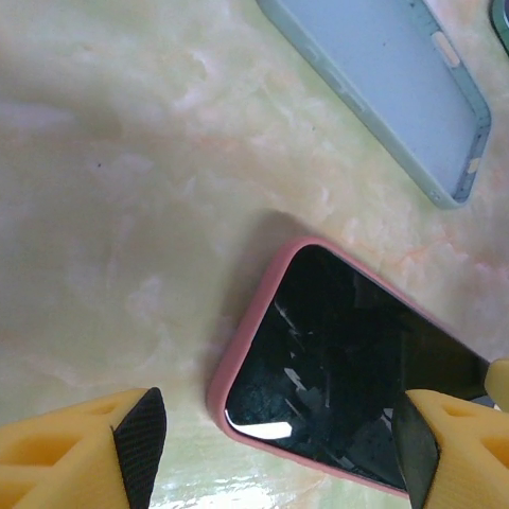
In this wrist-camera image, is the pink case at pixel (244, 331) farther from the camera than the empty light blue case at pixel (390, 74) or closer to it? Closer
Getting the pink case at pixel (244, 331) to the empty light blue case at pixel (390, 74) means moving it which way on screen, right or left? Right
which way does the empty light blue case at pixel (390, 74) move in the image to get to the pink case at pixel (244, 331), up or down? Down
